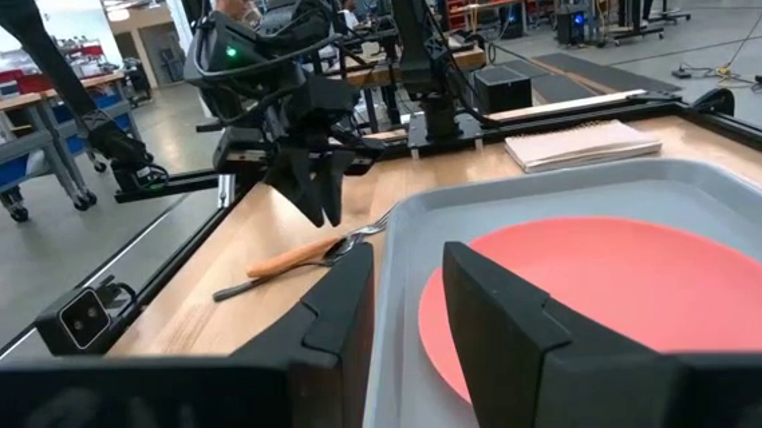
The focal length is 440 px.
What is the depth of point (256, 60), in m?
0.437
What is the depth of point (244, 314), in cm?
42.8
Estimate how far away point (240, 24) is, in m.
0.443
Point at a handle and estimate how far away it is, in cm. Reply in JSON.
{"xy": [277, 265], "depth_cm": 48.2}
